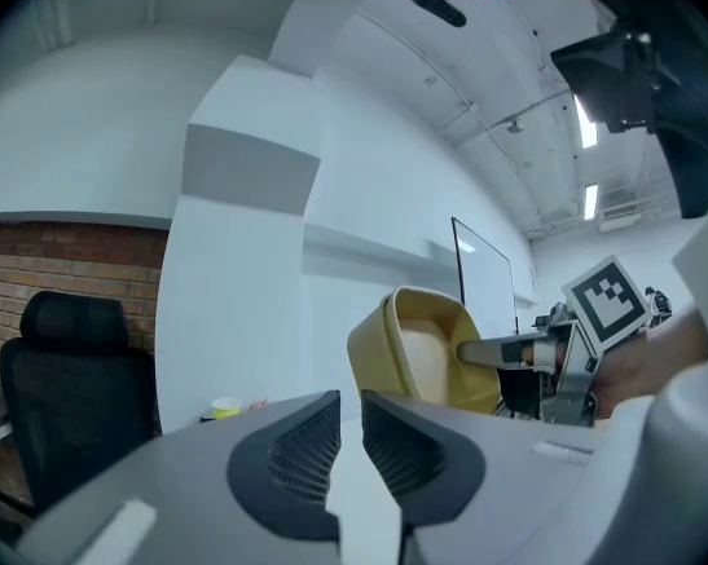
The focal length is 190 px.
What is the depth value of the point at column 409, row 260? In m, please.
It's about 1.099 metres away.
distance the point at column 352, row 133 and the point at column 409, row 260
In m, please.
My estimate is 0.794 metres.
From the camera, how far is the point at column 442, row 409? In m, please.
Around 0.077 metres.
